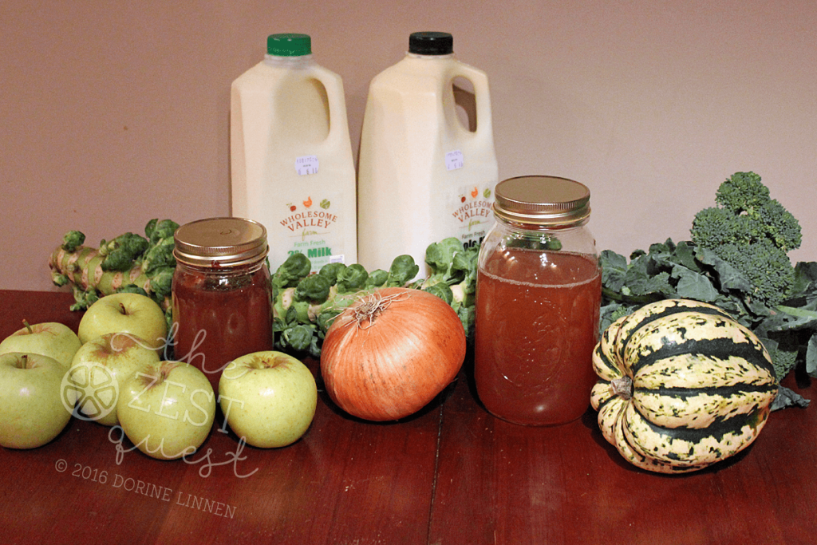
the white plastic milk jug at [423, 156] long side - 25.9 centimetres.
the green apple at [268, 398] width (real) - 8.7 centimetres.
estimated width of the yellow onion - 14.0 centimetres.
